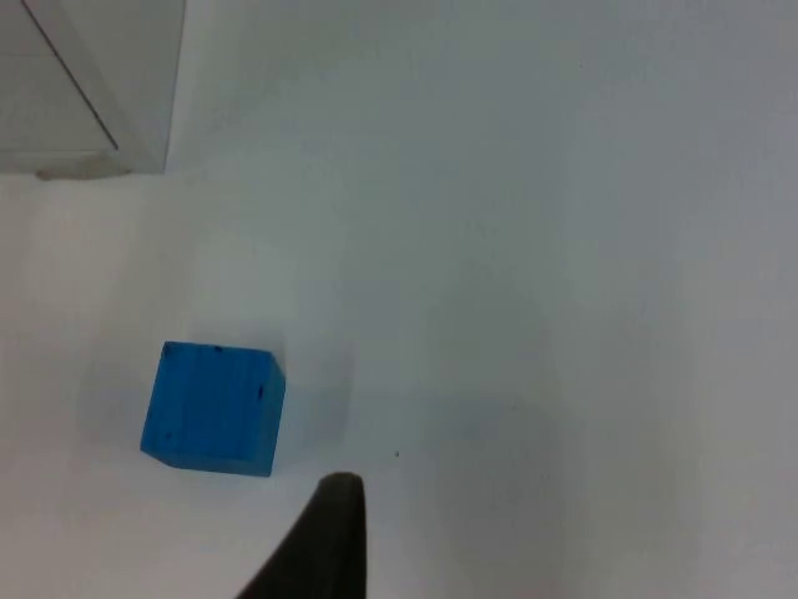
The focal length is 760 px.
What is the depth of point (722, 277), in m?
0.408
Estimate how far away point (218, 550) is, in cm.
36.4
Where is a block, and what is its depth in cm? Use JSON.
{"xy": [213, 407], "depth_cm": 33.6}
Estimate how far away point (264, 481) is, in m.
0.375
